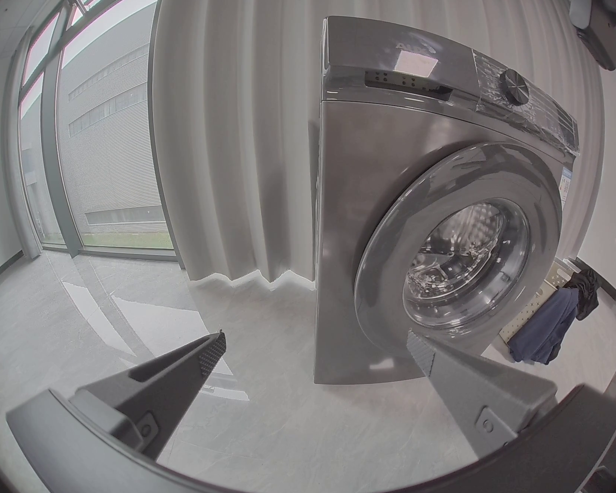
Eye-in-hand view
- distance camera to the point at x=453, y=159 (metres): 0.196
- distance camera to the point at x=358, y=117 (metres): 0.207
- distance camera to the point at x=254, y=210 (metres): 0.827
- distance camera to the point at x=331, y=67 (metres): 0.172
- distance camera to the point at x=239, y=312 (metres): 0.830
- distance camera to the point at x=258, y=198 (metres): 0.781
